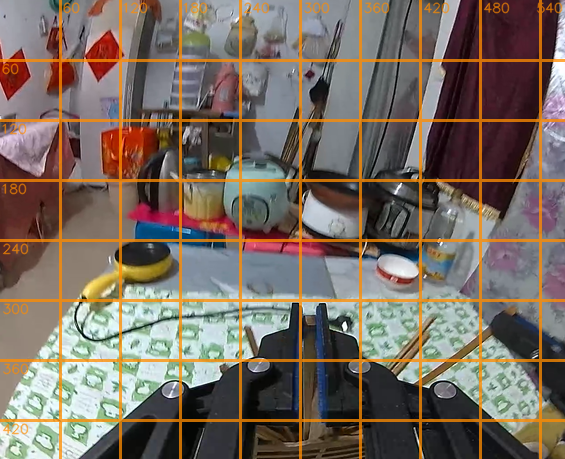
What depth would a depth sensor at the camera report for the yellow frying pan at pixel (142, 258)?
0.601 meters.
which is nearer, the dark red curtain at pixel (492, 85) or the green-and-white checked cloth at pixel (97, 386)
The green-and-white checked cloth.
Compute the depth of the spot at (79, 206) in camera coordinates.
1.819 meters.
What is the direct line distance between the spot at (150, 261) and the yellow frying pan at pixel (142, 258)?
0.028 meters.
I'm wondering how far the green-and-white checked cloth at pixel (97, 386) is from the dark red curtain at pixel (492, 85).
1.242 meters.
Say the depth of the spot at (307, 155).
2.237 meters.
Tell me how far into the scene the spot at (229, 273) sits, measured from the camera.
0.676 meters.
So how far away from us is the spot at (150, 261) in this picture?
0.595 meters.
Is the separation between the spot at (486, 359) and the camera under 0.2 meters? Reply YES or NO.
NO.
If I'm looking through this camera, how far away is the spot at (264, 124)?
2.248 meters.
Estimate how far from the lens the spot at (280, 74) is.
2.037 meters.
